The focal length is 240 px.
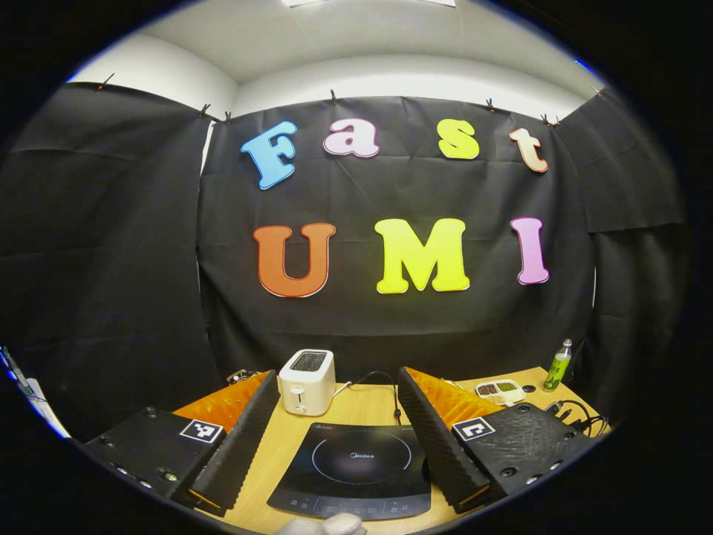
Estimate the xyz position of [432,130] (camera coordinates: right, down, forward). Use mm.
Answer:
(316, -625, 773)

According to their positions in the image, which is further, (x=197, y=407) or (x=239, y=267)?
(x=239, y=267)

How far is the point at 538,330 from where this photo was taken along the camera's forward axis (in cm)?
70.4

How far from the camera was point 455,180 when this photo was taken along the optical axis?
76.7 cm

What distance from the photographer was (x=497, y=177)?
0.750 meters

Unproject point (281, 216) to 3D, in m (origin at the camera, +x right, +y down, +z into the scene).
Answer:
(-0.261, -0.206, 0.791)

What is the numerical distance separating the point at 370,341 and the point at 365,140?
830 mm

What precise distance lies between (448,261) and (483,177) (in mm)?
407

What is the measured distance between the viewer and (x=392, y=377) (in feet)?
2.431

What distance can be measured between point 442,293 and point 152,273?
0.964 meters

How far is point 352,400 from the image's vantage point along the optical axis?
22.85 inches

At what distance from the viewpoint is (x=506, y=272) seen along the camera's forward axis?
0.736 m

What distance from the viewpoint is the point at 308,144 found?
795 mm

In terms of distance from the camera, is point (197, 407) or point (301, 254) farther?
point (301, 254)

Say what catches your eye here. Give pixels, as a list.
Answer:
- cooktop (355, 472)

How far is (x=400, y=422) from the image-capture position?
1.514 ft

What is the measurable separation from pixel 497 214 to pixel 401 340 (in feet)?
2.042
